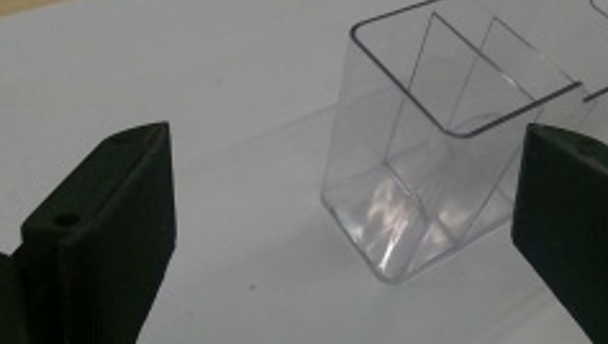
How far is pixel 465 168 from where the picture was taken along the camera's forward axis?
19.0 cm

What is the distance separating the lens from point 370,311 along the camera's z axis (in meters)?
0.243

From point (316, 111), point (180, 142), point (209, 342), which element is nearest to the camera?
point (209, 342)

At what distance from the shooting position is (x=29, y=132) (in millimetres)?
285

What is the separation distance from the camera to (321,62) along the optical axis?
0.336 meters

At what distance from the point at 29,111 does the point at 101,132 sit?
0.042 meters

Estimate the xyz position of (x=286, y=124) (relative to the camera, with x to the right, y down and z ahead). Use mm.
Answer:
(-10, -26, 303)

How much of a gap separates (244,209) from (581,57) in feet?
0.577

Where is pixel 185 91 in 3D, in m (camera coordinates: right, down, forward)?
(-0.066, -0.046, 0.312)

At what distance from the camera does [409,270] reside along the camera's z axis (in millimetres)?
246

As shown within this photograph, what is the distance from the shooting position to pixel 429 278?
0.837 ft

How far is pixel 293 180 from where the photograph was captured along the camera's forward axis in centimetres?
28.1

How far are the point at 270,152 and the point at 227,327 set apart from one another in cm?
9.6

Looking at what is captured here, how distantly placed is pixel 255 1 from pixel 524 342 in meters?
0.260

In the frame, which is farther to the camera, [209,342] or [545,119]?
[209,342]

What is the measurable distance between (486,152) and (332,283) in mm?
96

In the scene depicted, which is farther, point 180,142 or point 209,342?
point 180,142

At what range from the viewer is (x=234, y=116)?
0.304m

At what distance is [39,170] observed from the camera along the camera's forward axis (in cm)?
27.2

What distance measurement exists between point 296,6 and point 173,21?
81 mm

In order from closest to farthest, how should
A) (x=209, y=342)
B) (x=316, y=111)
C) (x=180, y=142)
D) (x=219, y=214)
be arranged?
1. (x=209, y=342)
2. (x=219, y=214)
3. (x=180, y=142)
4. (x=316, y=111)

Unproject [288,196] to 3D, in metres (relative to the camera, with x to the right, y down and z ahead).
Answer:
(-0.008, 0.012, 0.276)

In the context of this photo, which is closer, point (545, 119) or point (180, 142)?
point (545, 119)
